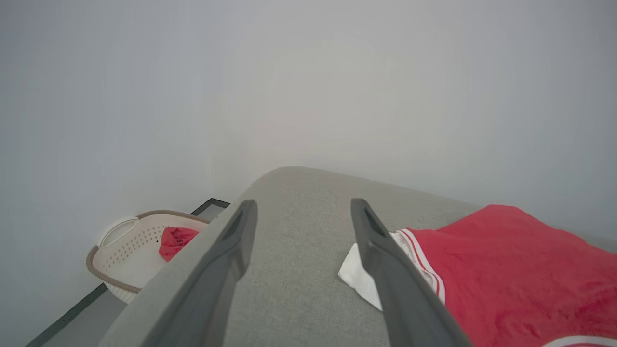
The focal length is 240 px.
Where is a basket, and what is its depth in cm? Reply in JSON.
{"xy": [125, 261], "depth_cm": 64.6}
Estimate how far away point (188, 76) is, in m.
0.72
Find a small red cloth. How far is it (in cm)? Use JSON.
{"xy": [176, 236], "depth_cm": 66.6}
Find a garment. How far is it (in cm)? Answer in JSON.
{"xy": [519, 277], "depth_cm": 27.1}
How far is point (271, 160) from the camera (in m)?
0.82
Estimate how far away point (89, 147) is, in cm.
51.7
